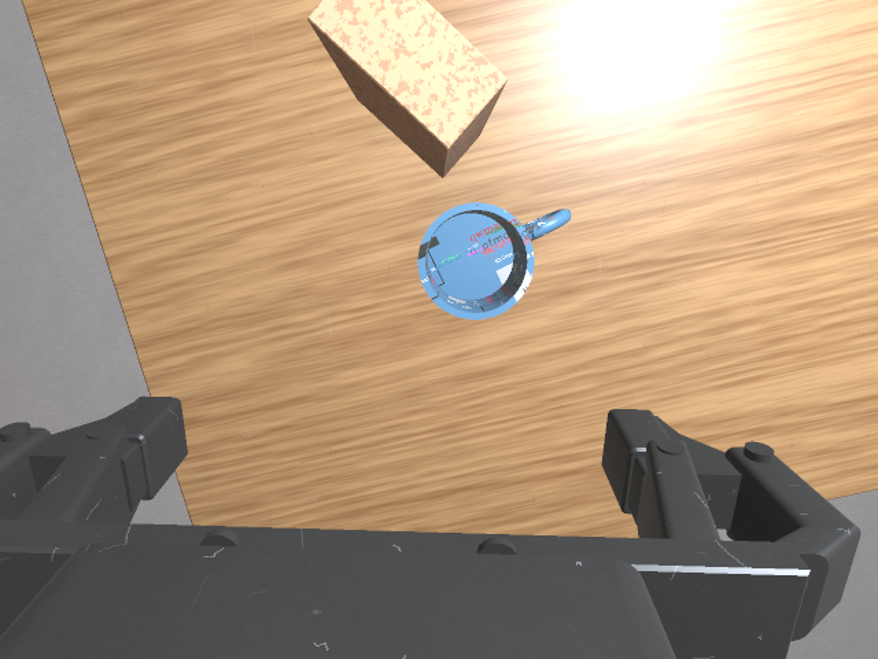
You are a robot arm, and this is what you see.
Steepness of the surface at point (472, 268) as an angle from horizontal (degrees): 0
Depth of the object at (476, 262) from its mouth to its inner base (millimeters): 65
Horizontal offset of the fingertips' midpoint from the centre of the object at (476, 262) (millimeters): 40
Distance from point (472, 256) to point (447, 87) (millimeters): 199
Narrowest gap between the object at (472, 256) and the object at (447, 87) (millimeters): 25
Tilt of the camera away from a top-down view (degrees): 10
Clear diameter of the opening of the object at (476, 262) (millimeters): 70
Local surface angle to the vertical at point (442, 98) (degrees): 90
